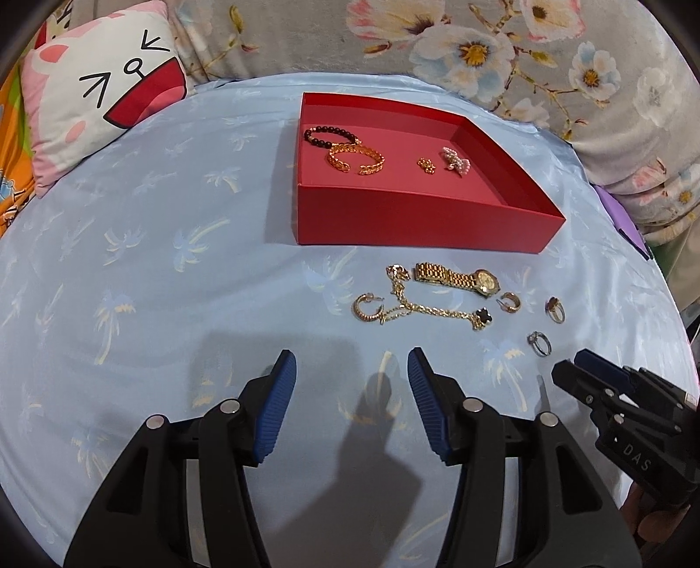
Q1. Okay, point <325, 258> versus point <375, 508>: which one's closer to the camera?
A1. point <375, 508>

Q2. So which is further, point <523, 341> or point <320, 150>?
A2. point <320, 150>

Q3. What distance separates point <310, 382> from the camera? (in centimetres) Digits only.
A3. 13.1

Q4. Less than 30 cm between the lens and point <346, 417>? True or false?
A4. true

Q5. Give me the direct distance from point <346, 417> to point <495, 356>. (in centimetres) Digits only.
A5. 10.4

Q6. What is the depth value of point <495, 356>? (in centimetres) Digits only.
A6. 15.4

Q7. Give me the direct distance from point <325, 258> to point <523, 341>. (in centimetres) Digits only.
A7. 15.4

